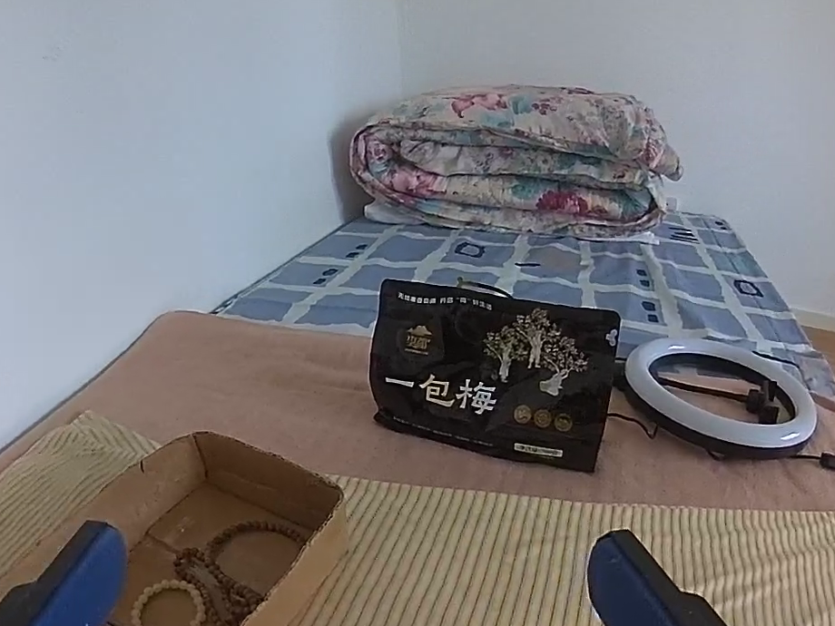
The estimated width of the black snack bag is 149 mm.
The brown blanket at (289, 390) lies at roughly 647 mm from the camera.
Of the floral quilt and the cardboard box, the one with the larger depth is the floral quilt.
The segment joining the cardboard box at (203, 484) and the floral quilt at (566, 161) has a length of 996 mm.
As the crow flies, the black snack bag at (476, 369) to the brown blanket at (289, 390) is 230 mm.
